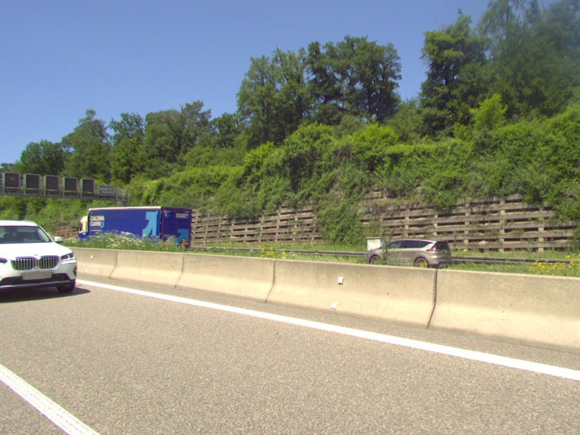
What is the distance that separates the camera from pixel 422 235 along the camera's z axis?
32.5 m

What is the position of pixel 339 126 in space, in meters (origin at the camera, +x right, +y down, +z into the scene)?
(7.95, -14.12, 73.71)

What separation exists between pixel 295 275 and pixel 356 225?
28676 millimetres

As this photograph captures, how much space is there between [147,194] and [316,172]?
30.8m

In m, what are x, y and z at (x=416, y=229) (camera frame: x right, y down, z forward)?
(9.11, 0.85, 32.61)

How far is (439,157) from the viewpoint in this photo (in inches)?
1297

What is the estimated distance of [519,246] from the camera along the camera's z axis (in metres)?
27.0

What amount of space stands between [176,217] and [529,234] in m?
23.6

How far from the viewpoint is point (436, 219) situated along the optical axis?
3164 cm

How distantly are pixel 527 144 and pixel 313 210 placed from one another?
728 inches

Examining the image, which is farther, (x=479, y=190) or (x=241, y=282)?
(x=479, y=190)

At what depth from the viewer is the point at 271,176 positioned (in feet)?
152

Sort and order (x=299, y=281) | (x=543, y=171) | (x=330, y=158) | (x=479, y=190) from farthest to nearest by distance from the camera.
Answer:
(x=330, y=158) → (x=479, y=190) → (x=543, y=171) → (x=299, y=281)

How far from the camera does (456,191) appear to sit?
3105 cm

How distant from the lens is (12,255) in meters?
11.4

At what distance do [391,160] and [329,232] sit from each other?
25.9 ft

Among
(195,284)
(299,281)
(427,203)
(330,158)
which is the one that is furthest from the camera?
(330,158)

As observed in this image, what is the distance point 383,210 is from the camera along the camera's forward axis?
115 ft

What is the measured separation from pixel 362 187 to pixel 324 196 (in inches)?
153

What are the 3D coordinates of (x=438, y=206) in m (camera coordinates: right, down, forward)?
(10.42, -0.75, 31.54)

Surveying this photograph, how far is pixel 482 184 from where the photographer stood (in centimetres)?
2966

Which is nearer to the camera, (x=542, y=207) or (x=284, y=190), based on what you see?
(x=542, y=207)

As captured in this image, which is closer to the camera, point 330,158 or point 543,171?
point 543,171
